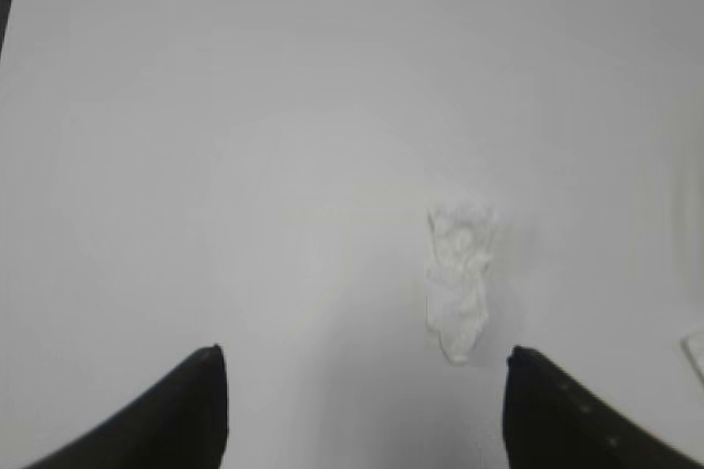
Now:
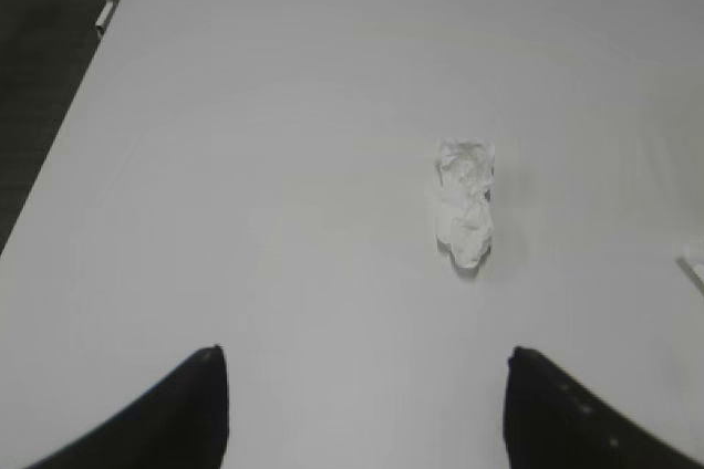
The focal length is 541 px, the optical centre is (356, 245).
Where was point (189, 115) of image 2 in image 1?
[130, 81]
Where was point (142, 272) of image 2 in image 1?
[105, 310]
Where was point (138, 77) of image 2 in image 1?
[56, 17]
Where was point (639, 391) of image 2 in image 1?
hidden
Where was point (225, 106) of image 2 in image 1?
[173, 67]
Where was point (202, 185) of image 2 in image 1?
[157, 191]
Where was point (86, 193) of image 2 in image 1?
[24, 201]
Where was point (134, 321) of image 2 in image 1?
[106, 370]
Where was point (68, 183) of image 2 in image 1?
out of view
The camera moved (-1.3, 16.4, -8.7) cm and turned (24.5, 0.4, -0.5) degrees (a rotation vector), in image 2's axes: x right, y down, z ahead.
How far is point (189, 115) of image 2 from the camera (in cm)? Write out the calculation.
Same point in image 1: (130, 81)
Lens distortion: small
Without the rotation = (130, 81) rotated by (-24.5, -0.4, 0.5) degrees = (134, 315)
Disparity in y = 315 − 115 = 200 px
Pixels from centre = 315 − 245 = 70 px
Depth = (focal length × move down − pixels from centre × move ahead) / disparity = (541 × 16.4 − 70 × (-8.7)) / 200 = (8872.4 − (-609)) / 200 = 9481.4 / 200 = 47.4 cm
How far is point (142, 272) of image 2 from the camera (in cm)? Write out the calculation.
Same point in image 1: (105, 310)
Lens distortion: small
Without the rotation = (105, 310) rotated by (-24.5, -0.4, 0.5) degrees = (57, 573)
Disparity in y = 573 − 272 = 301 px
Pixels from centre = 573 − 245 = 328 px
Depth = (focal length × move down − pixels from centre × move ahead) / disparity = (541 × 16.4 − 328 × (-8.7)) / 301 = (8872.4 − (-2853.6)) / 301 = 11726 / 301 = 39.0 cm
